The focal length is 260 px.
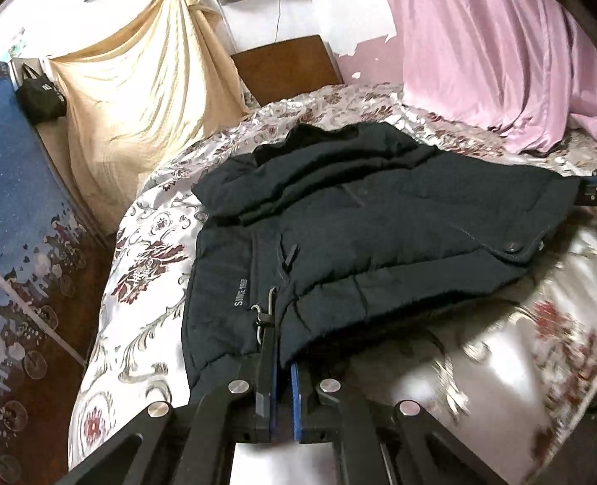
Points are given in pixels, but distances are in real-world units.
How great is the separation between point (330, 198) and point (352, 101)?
1111 mm

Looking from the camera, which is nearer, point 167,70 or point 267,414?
point 267,414

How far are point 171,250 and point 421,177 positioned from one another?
38.2 cm

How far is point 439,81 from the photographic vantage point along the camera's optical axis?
0.77 meters

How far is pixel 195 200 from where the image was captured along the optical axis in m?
0.61

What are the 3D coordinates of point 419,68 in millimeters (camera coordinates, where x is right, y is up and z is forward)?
(524, 753, 829)

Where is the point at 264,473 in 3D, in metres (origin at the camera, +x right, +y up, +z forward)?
(-0.016, -0.121, 0.095)

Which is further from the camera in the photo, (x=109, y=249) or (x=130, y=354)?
(x=109, y=249)

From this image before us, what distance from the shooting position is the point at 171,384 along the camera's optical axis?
0.17m

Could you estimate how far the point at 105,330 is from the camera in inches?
10.18

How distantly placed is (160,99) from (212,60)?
1.716ft

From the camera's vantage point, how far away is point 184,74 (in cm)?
120.5

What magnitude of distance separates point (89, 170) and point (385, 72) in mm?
1823

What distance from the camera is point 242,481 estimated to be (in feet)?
0.30

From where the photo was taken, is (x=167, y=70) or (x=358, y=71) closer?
(x=167, y=70)

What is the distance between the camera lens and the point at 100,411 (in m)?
0.14

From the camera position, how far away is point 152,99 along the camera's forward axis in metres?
1.16

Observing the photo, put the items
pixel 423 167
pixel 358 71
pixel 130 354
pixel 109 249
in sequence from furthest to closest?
pixel 358 71
pixel 109 249
pixel 423 167
pixel 130 354

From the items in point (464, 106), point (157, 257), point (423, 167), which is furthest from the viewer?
point (464, 106)

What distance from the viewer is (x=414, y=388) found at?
127 millimetres

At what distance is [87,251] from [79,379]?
1.971 feet

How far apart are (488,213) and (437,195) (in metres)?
0.06

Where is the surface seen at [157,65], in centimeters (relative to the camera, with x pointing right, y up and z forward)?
(-83.7, 114.5, 115.1)
